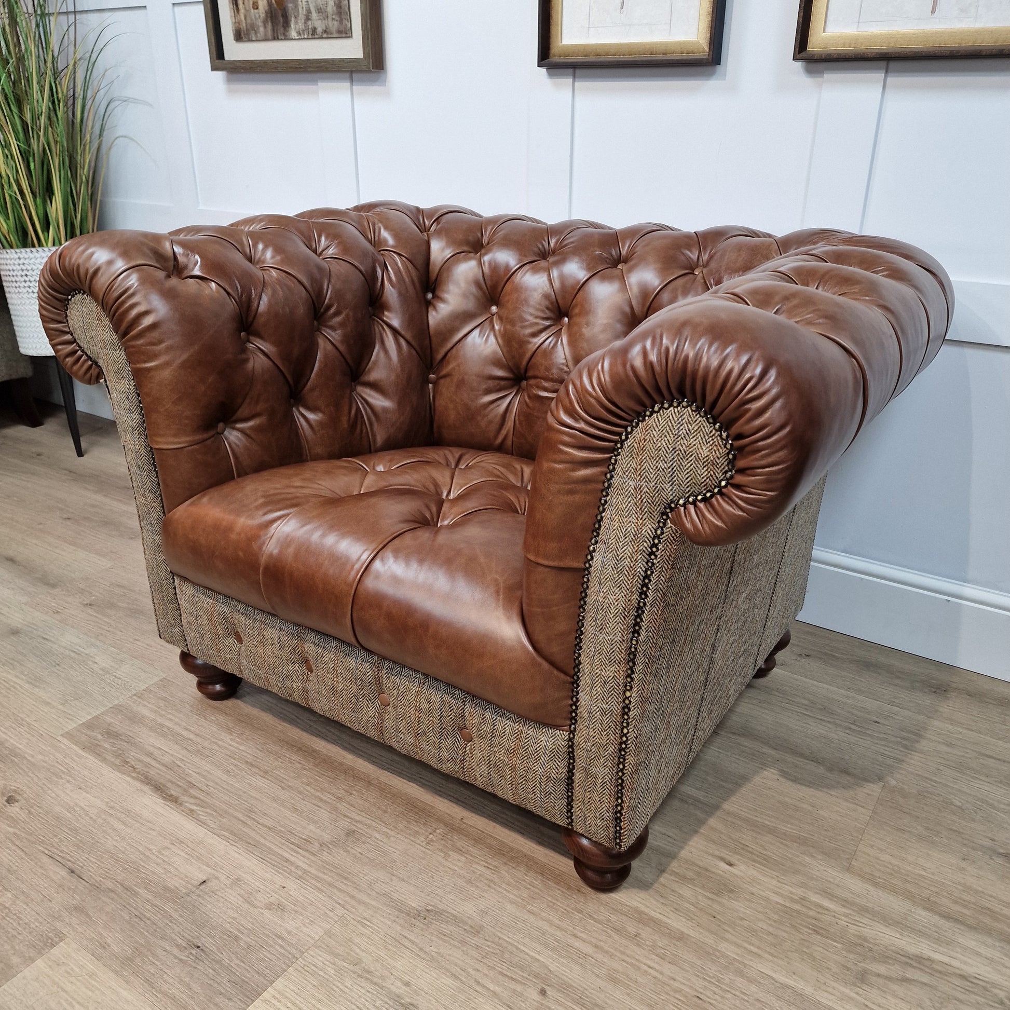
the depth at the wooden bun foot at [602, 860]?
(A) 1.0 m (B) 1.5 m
(B) 1.5 m
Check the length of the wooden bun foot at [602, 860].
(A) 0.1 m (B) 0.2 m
(A) 0.1 m
